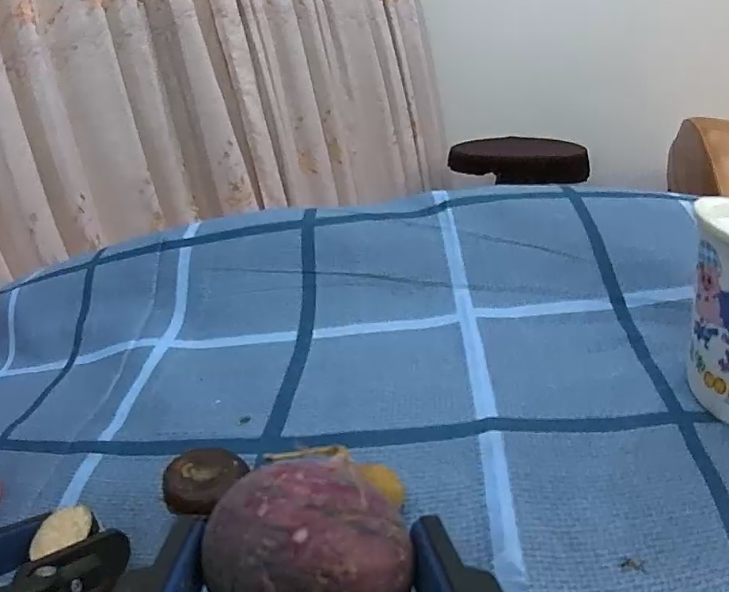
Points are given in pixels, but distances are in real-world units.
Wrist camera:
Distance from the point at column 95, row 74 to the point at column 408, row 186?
approximately 1.525m

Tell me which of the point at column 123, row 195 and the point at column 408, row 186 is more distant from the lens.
the point at column 408, row 186

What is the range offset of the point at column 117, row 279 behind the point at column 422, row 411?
approximately 0.157m

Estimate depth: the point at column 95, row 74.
approximately 1.038m

